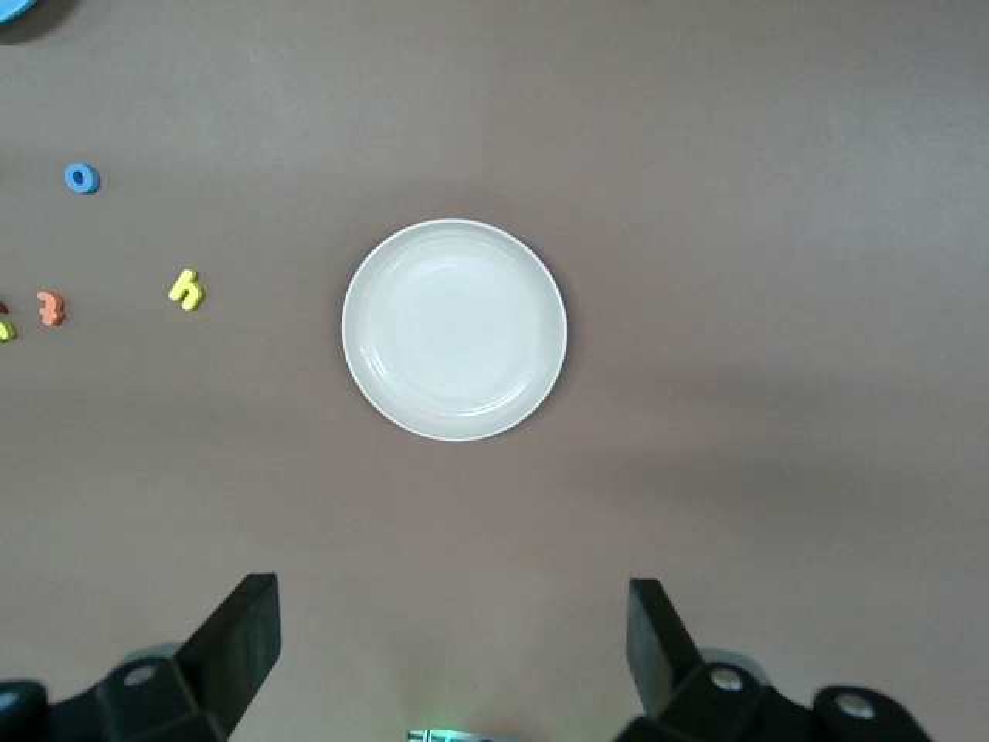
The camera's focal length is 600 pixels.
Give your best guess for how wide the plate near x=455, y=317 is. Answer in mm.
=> Best guess: 199 mm.
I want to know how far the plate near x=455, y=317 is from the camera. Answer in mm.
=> The plate near x=455, y=317 sits about 543 mm away.
